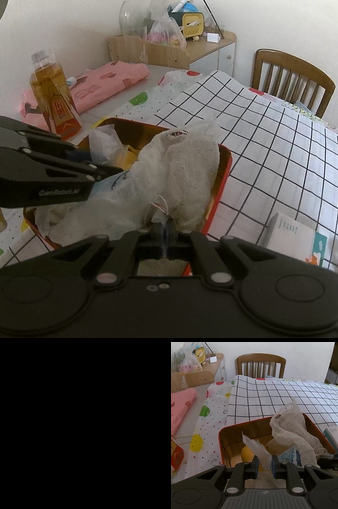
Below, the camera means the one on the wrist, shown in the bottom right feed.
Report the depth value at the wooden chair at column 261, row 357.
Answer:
886 mm
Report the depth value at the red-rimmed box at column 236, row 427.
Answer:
201 mm
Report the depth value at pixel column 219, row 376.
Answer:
687 mm
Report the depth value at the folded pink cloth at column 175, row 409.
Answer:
312 mm
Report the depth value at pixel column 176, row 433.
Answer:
266 mm
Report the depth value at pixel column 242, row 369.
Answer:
997 mm
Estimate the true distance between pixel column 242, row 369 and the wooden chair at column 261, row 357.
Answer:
217 mm
